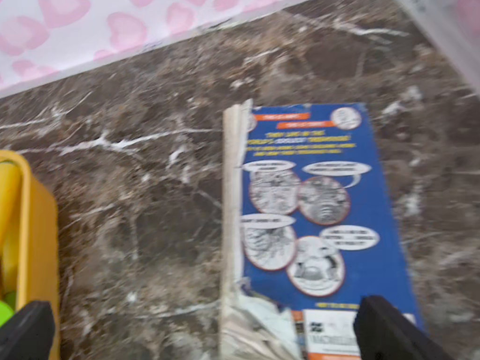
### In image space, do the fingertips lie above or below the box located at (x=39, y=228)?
below

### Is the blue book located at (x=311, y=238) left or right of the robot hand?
right

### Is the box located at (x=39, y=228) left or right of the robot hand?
left

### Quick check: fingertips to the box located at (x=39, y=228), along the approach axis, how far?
roughly 14.8cm

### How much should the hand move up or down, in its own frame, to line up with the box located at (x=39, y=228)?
down: 9.8cm

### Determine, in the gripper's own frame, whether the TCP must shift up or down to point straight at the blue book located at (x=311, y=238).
down

